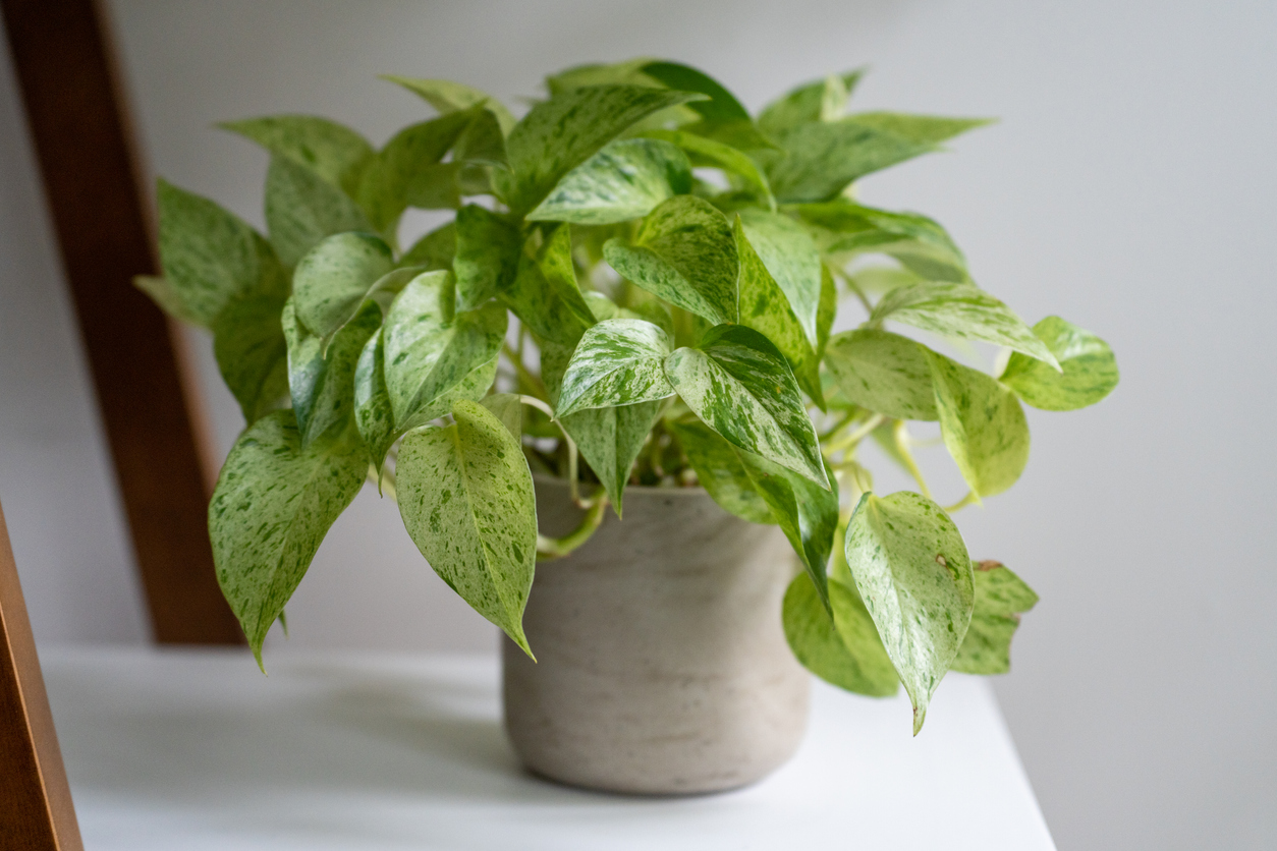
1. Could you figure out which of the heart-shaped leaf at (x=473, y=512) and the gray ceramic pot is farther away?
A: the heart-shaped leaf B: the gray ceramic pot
B
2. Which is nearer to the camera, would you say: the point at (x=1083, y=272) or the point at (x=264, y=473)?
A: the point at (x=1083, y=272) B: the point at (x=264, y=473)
B
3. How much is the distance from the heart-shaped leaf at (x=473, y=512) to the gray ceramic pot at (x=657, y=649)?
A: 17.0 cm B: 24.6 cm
A
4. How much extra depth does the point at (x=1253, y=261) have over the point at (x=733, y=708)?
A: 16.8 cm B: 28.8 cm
A
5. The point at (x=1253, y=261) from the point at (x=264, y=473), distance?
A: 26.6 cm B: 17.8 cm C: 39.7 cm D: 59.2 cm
D
